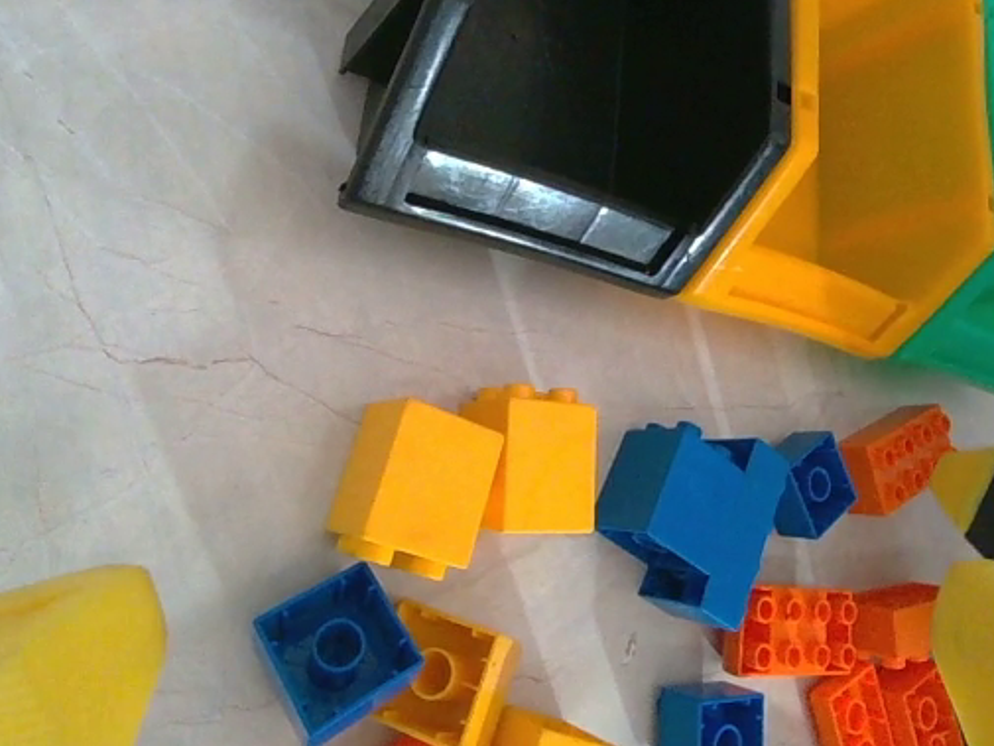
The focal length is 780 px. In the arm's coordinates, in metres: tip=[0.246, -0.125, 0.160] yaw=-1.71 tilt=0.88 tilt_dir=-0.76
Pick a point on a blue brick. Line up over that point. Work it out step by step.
Blue brick: pixel (335, 648)
Spot straight below the gripper: (238, 544)
Offset right in the image ≈ 0.022 m
Offset up in the image ≈ -0.025 m
Image right, in the arm's axes = (cos(yaw), sin(yaw)) = (cos(-1.71), sin(-1.71)) = (-0.139, -0.990)
Image up, in the arm's axes = (-sin(yaw), cos(yaw)) = (0.990, -0.139)
Move = offset right × image right + offset up × image up = 0.022 × (-0.139, -0.990) + (-0.025) × (0.990, -0.139) = (-0.028, -0.018) m
Goal = tip + move = (0.246, -0.125) + (-0.028, -0.018) = (0.218, -0.143) m
Distance to move = √((-0.028)² + (-0.018)²) = 0.033 m
Lined up to begin with (within 0.02 m)? 0.033 ≥ 0.02, so no
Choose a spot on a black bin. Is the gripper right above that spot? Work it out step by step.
Black bin: pixel (591, 54)
Spot straight below the gripper: (238, 544)
Offset right in the image ≈ 0.116 m
Offset up in the image ≈ 0.180 m
Image right, in the arm's axes = (cos(yaw), sin(yaw)) = (cos(-1.71), sin(-1.71)) = (-0.139, -0.990)
Image up, in the arm's axes = (-sin(yaw), cos(yaw)) = (0.990, -0.139)
Move = offset right × image right + offset up × image up = 0.116 × (-0.139, -0.990) + 0.180 × (0.990, -0.139) = (0.162, -0.140) m
Goal = tip + move = (0.246, -0.125) + (0.162, -0.140) = (0.408, -0.265) m
Distance to move = √(0.162² + (-0.140)²) = 0.214 m
Lined up (within 0.02 m)? 0.214 ≥ 0.02, so no
